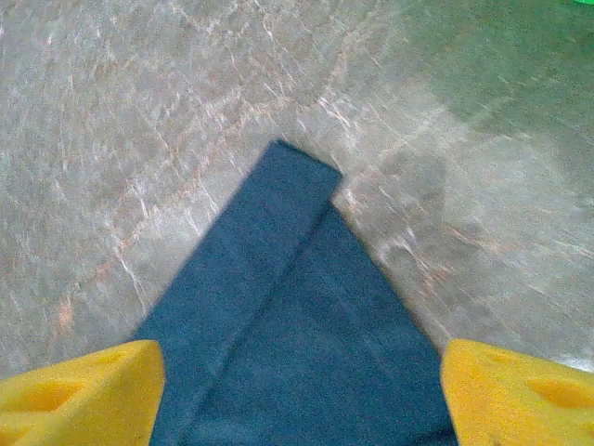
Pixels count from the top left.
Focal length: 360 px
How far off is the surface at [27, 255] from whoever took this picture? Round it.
About 9 in
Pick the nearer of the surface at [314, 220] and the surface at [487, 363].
The surface at [487, 363]
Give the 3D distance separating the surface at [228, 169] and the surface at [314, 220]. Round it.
About 2 in
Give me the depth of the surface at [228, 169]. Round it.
About 7 in
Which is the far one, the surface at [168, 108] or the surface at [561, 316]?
The surface at [168, 108]
